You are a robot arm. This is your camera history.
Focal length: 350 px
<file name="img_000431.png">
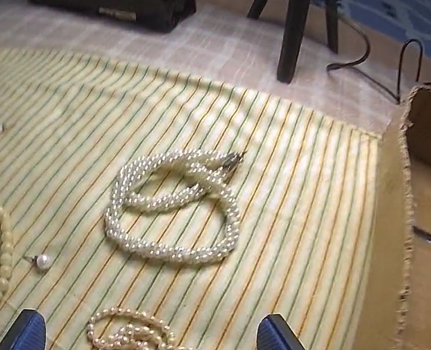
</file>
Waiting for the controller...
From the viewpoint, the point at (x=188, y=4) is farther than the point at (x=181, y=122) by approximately 0.11 metres.
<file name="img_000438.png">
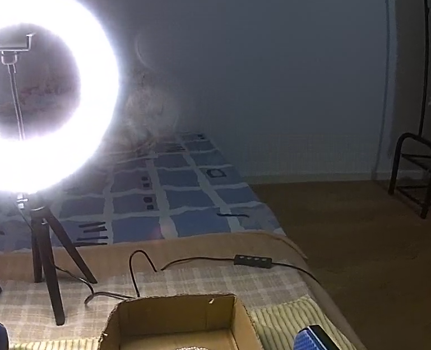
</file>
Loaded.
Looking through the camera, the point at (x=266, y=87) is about 1.78 metres away.
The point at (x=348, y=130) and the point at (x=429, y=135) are 0.65 metres apart.
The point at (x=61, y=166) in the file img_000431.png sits 0.21 metres from the camera.
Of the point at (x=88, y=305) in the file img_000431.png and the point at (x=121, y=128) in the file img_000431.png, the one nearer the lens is the point at (x=88, y=305) in the file img_000431.png.
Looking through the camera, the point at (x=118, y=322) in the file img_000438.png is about 0.41 metres away.
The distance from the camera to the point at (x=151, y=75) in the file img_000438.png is 1.64 metres.
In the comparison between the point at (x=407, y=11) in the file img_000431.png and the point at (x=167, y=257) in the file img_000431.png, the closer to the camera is the point at (x=167, y=257) in the file img_000431.png.
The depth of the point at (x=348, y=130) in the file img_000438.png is 1.97 metres.
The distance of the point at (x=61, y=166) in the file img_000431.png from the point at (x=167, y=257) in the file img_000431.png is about 0.10 metres.
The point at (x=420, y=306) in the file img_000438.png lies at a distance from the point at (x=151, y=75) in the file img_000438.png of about 1.52 metres.
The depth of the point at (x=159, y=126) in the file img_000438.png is 1.22 metres.
